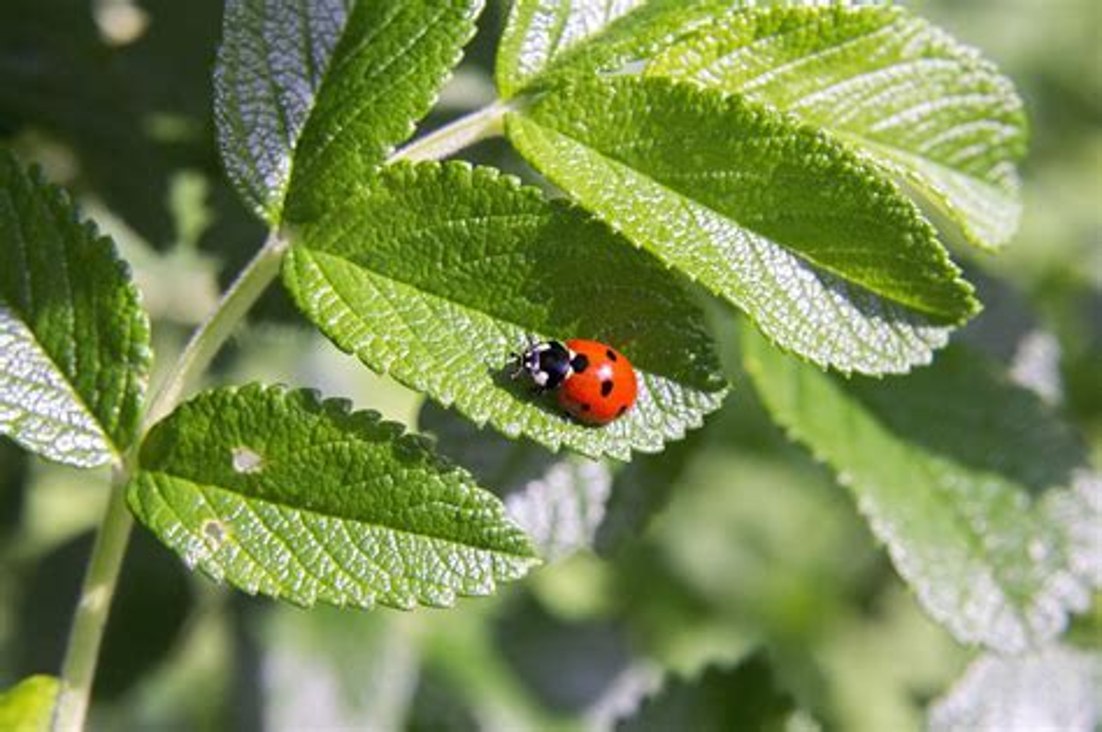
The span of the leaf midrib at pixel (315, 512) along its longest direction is 25mm.
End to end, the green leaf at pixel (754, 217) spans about 29mm.
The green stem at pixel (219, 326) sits 149mm from the camera.
